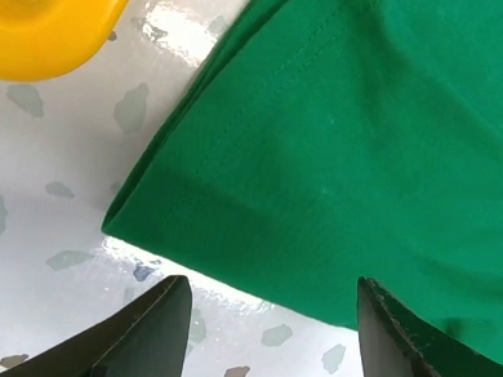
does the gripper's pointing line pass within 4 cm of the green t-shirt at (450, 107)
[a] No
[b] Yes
[a]
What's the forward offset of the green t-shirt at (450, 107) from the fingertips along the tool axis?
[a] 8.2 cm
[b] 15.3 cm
[a]
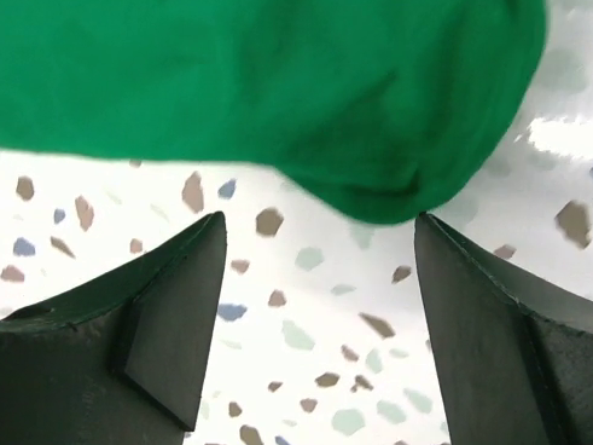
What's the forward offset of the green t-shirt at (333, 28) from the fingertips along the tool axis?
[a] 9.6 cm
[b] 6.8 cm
[b]
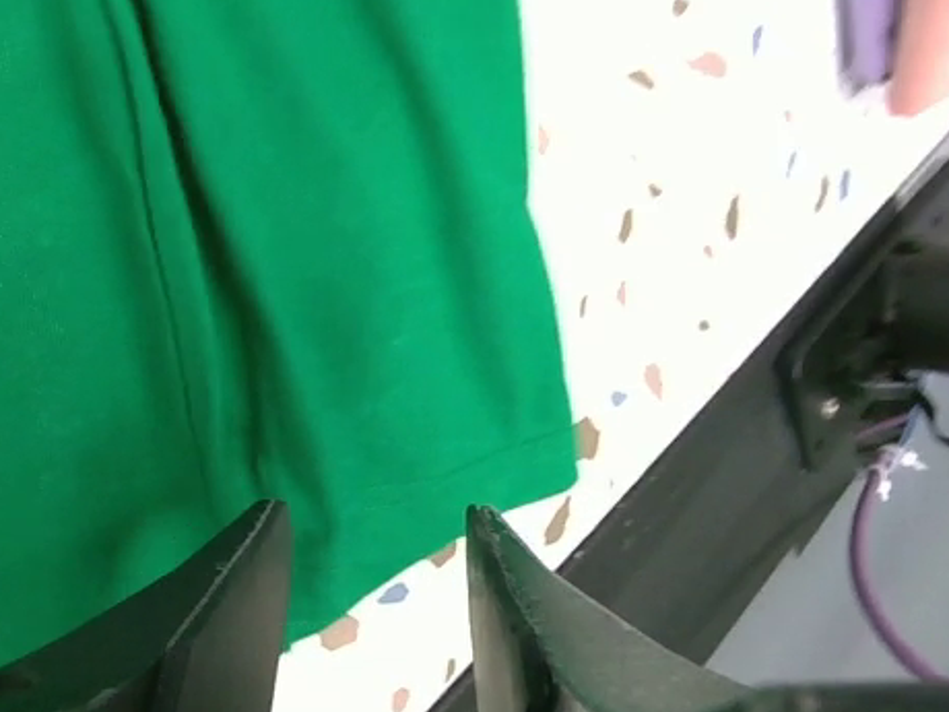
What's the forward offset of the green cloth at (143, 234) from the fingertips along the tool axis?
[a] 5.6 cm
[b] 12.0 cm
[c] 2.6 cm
[a]
